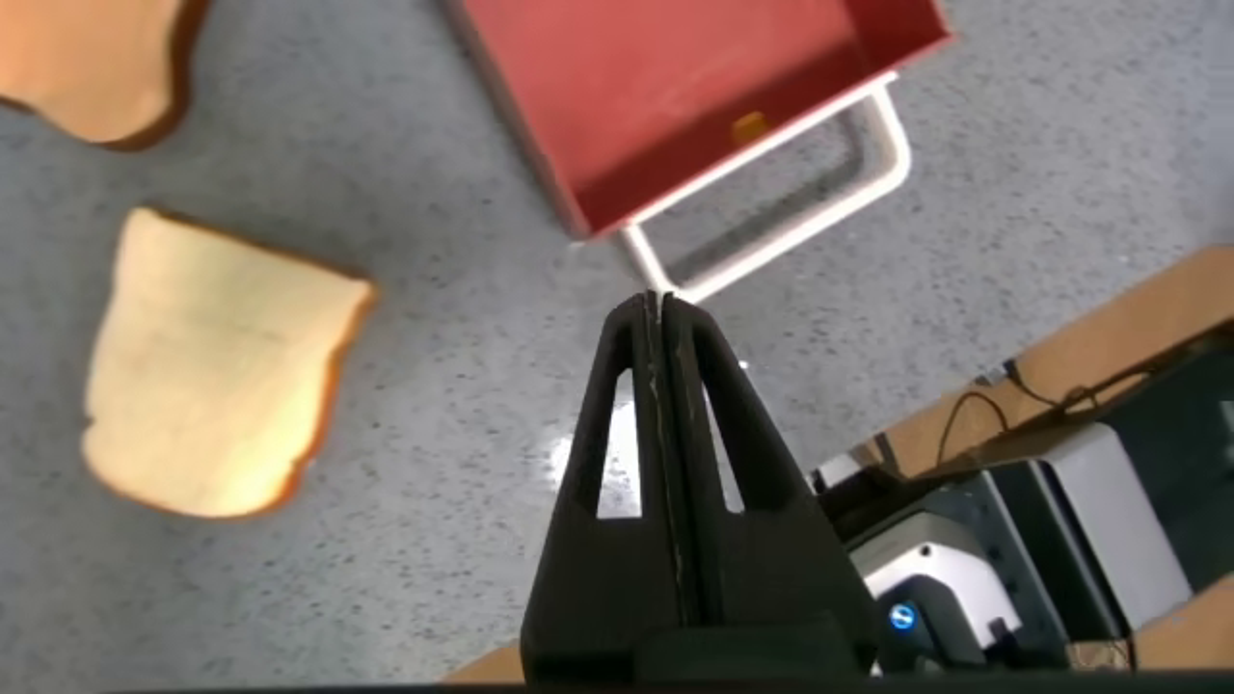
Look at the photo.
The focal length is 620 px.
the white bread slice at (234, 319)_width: 4.1 inches.
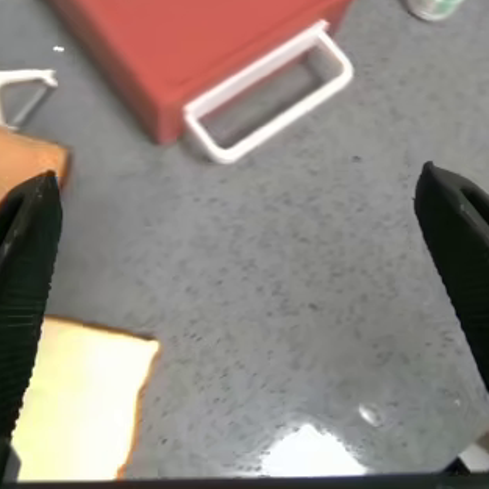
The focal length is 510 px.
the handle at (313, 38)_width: 2.3 inches.
